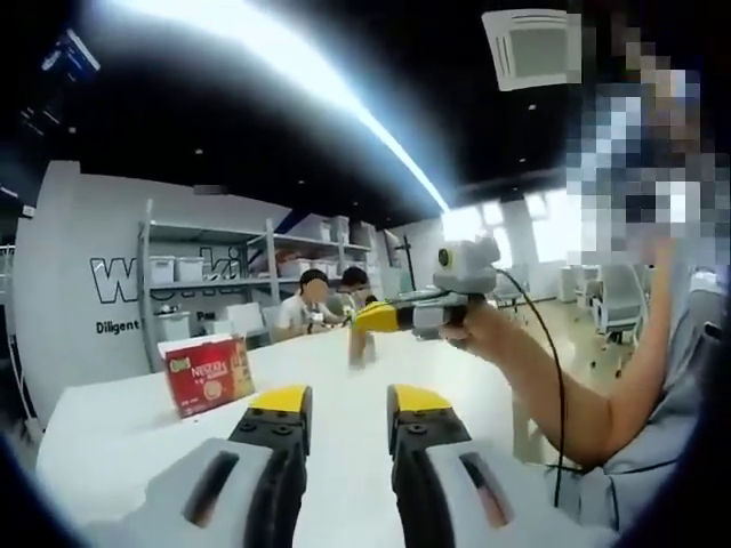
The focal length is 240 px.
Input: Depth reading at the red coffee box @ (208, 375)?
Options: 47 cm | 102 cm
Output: 47 cm
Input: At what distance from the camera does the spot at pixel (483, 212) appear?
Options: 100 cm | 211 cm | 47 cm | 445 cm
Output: 445 cm
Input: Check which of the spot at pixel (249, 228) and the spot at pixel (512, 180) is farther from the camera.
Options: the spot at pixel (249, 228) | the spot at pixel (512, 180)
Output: the spot at pixel (512, 180)
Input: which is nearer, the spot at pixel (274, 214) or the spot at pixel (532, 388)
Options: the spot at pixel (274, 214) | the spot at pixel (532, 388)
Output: the spot at pixel (532, 388)
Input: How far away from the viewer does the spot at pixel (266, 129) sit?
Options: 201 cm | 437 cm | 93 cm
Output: 201 cm
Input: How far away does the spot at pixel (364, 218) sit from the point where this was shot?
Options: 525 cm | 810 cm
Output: 525 cm
